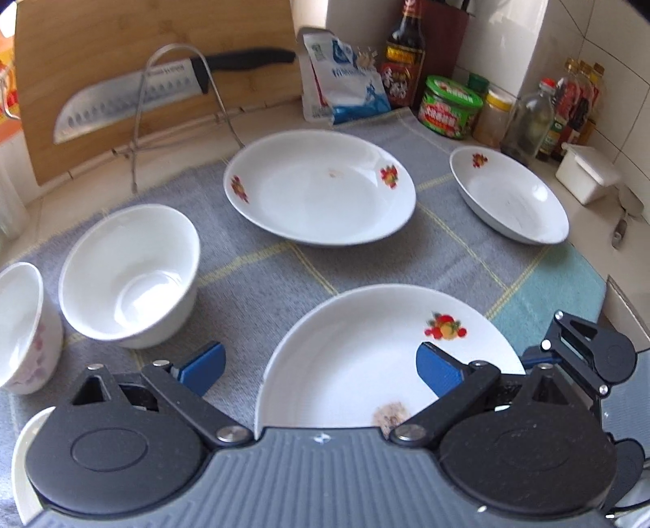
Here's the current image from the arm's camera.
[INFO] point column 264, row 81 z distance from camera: 325 mm
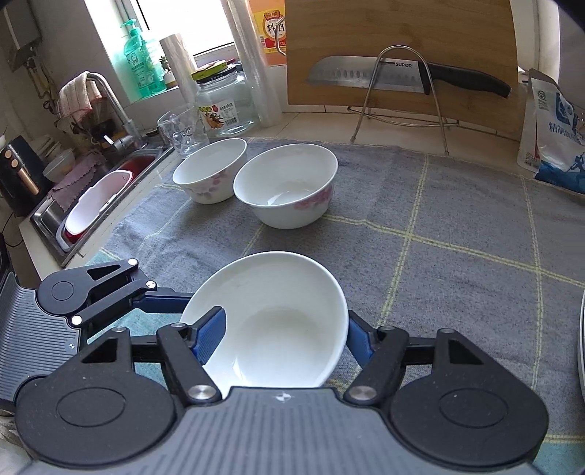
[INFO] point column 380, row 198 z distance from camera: 292 mm
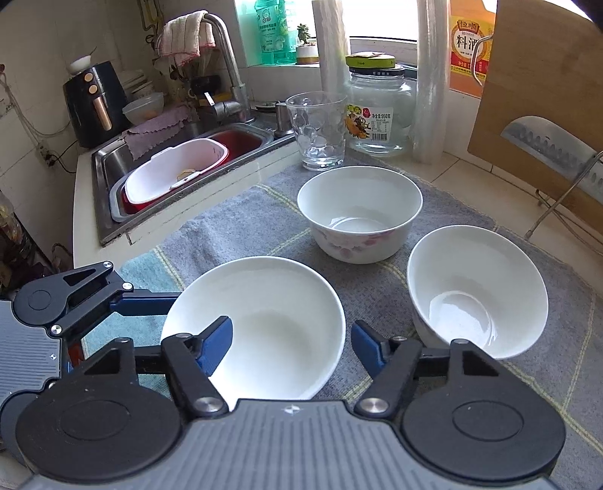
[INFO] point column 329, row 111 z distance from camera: 308 mm
